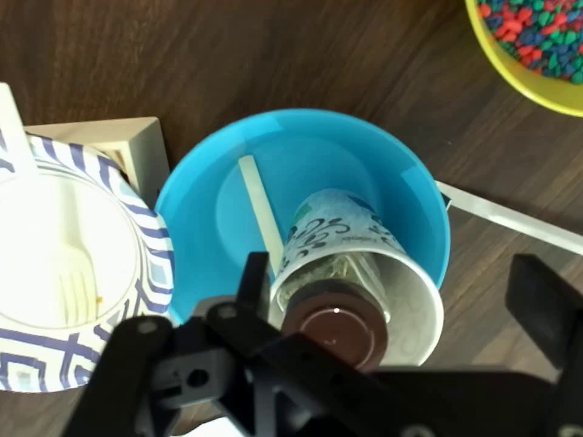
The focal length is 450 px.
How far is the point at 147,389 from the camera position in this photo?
8.8 cm

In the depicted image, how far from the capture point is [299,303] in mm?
179

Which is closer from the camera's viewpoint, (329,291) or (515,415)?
(515,415)

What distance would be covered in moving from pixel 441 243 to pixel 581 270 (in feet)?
0.546

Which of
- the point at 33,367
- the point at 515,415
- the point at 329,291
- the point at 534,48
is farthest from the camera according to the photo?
the point at 33,367

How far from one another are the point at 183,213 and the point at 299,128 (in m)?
0.088

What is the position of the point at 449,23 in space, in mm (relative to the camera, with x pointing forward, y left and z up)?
(271, -97, 119)

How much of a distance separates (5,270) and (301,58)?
22.1 cm

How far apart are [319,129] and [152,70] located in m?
0.111

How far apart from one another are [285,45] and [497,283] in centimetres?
24.4

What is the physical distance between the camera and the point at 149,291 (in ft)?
0.845

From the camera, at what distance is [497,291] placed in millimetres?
354

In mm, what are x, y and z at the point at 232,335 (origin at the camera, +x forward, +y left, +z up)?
(106, 14, -28)

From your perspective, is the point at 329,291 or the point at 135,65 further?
the point at 135,65

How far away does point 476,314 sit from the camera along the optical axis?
1.192 feet

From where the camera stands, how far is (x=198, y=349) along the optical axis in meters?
0.111

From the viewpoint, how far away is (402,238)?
296 mm

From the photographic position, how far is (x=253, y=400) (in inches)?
3.93

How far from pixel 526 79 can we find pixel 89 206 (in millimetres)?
255

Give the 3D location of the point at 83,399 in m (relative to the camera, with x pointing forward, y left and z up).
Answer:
(0.086, 0.039, -0.034)

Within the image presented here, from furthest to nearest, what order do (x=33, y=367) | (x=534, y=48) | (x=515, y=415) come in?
(x=33, y=367) → (x=534, y=48) → (x=515, y=415)

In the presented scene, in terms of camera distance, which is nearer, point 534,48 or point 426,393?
point 426,393

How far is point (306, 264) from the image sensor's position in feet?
0.686
